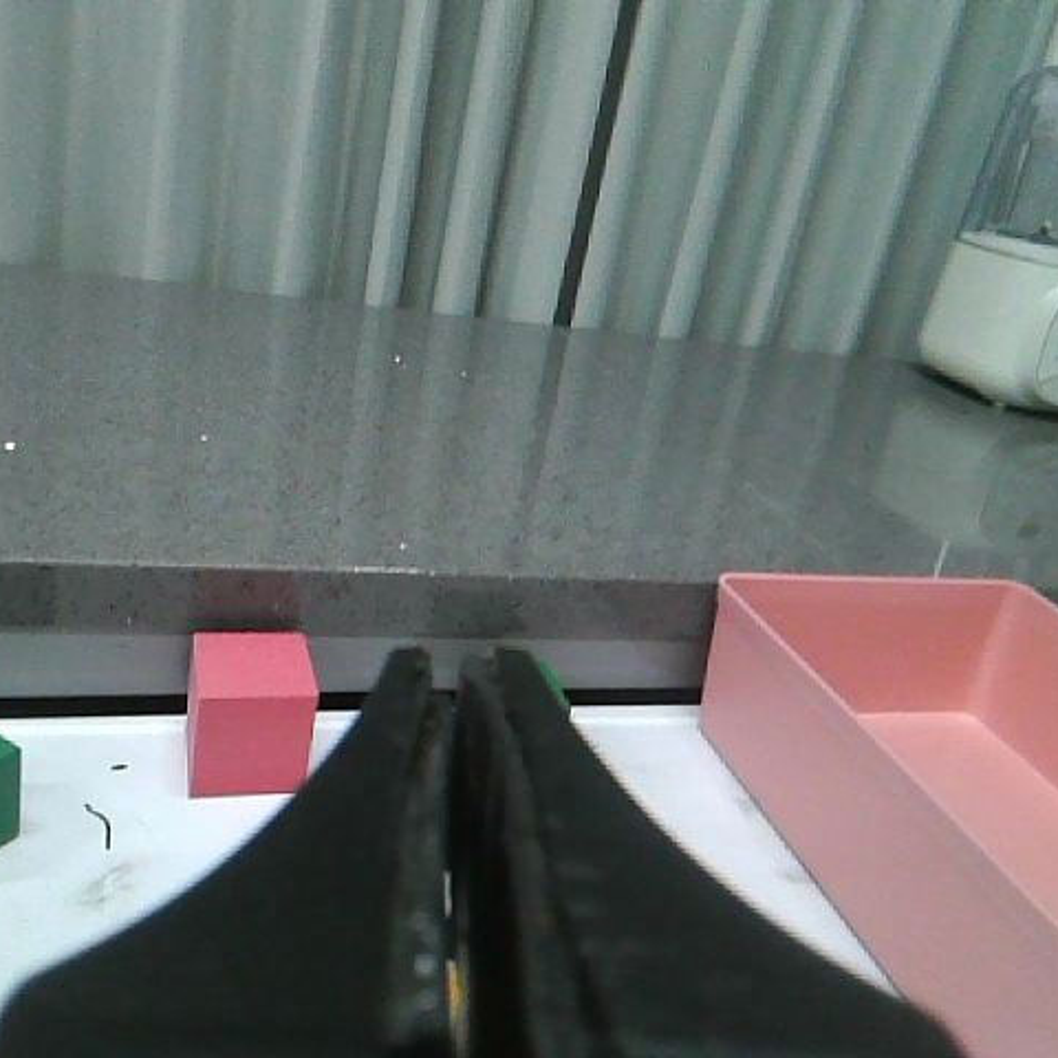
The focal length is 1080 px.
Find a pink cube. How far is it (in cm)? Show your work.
Location: (252, 704)
Edges: (253, 633), (253, 792)
Span in the image = 792 - 633 = 159 px
Physical span ~ 8.2 cm
Distance = focal length * physical span / span in the image = 1080 * 8.2 / 159 = 55.7 cm
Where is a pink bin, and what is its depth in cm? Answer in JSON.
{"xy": [946, 743], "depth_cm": 72.6}
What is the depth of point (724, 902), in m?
0.07
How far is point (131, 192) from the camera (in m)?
1.09
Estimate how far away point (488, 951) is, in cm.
8.7
